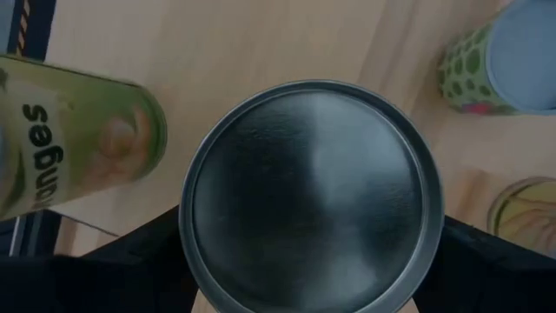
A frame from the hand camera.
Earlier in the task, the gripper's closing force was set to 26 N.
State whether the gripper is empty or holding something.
The gripper is holding something.
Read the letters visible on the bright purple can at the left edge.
It's green, not purple; it reads "anges".
need distance the spot at pixel [525, 188] to the held can at [311, 196]
(in cm) No need to be exact. Reply in plain English.
The real-world distance between the spot at pixel [525, 188] and the held can at [311, 196] is approximately 21 cm.
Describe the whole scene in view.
A round metal can end fills the middle of the view, between the black fingers of the gripper. Below it is a light wooden surface, with a green can bearing the letters "anges" on the left. On the right are a green patterned container with a pale top and, lower down, a round item with a yellowish rim that is partly out of view.
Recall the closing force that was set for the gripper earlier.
The closing force was set to 26 N.
Next: the spot at pixel [525, 188] or the held can at [311, 196], which is closer to the camera? Reply in plain English.
The spot at pixel [525, 188] and the held can at [311, 196] differ in depth, and the closer of them is the held can at [311, 196].
